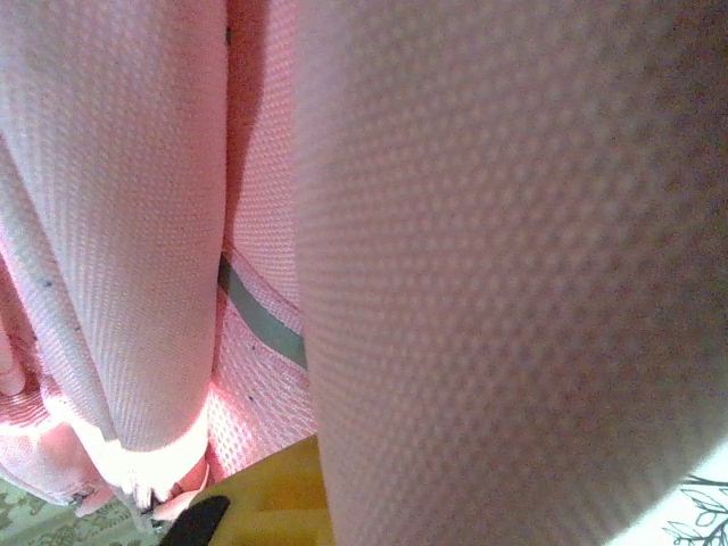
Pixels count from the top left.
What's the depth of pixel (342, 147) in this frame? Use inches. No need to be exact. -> 2
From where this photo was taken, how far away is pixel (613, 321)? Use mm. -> 42
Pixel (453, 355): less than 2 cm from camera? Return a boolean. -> False
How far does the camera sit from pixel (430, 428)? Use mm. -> 51
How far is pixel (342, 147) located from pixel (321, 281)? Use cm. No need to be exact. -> 2
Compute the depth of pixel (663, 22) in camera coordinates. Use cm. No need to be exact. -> 4
